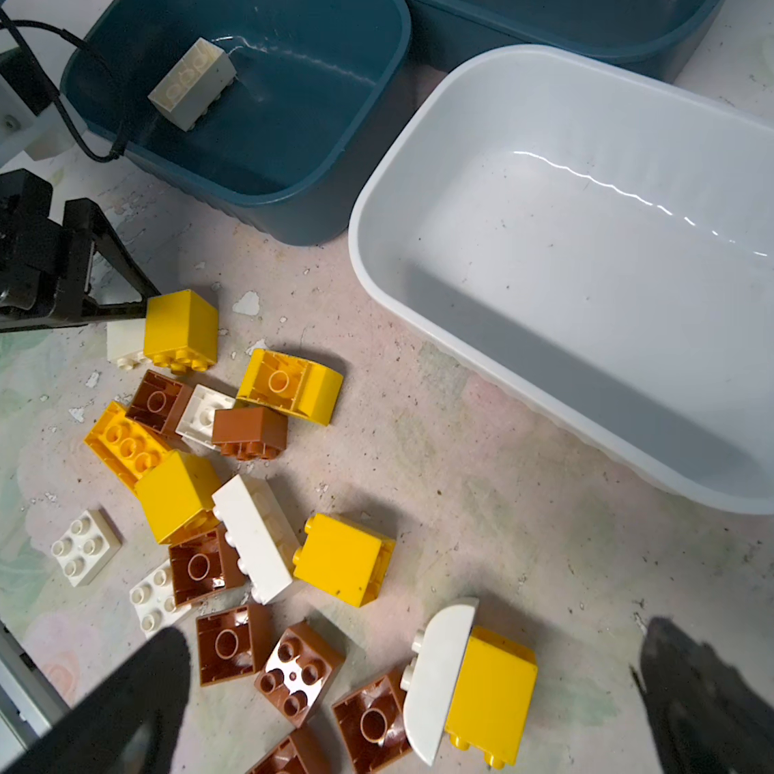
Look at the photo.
If you counted objects on each side of the photo's vertical midline, which side's count, left or right, would include the white tub at pixel column 693, row 277?

right

If the wrist turned the camera away from the white tub at pixel column 693, row 277, would it be turning right or left?

left

